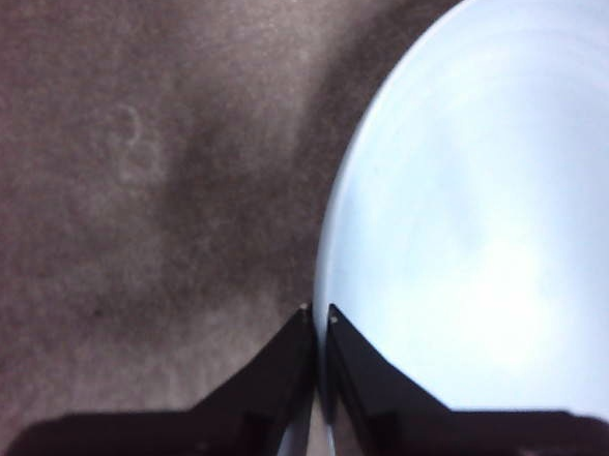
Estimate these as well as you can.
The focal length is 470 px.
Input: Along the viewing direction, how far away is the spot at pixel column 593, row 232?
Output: The spot at pixel column 593, row 232 sits about 17.1 cm away.
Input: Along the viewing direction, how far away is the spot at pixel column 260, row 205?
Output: The spot at pixel column 260, row 205 sits about 14.9 cm away.
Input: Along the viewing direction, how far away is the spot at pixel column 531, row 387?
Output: The spot at pixel column 531, row 387 sits about 16.3 cm away.
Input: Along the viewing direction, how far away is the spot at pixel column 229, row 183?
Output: The spot at pixel column 229, row 183 sits about 14.7 cm away.
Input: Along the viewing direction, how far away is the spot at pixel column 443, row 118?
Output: The spot at pixel column 443, row 118 sits about 15.1 cm away.
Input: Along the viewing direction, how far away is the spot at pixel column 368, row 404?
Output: The spot at pixel column 368, row 404 sits about 8.0 cm away.
